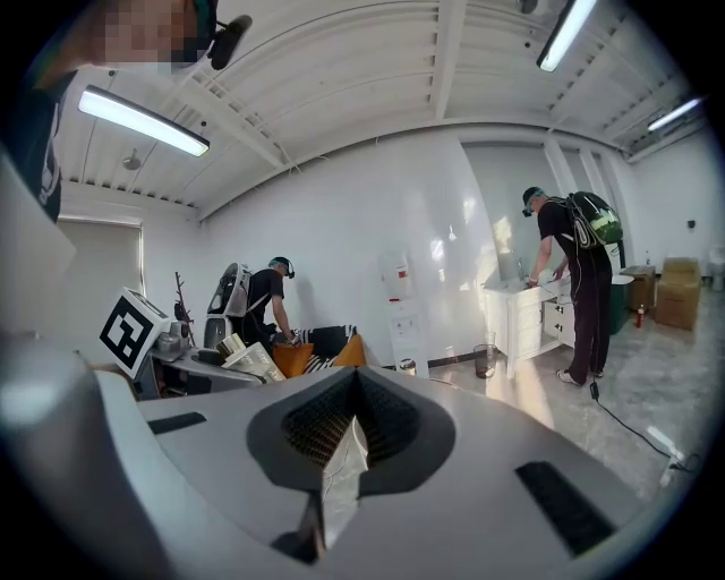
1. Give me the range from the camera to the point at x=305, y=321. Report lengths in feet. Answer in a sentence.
That's 6.5 ft.
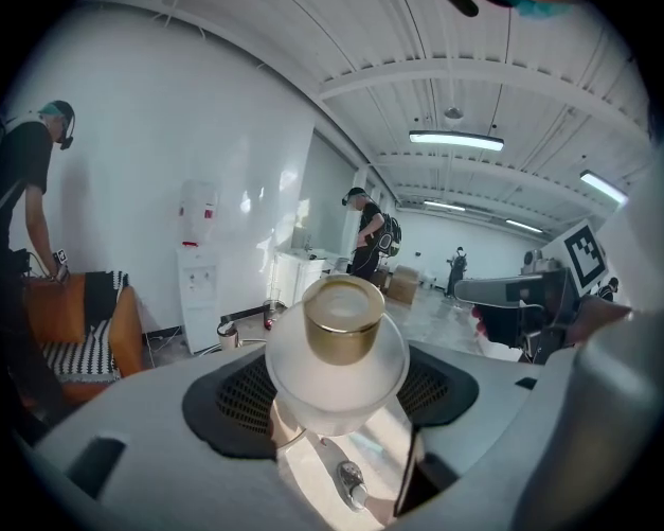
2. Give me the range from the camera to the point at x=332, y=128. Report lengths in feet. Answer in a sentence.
That's 6.4 ft.
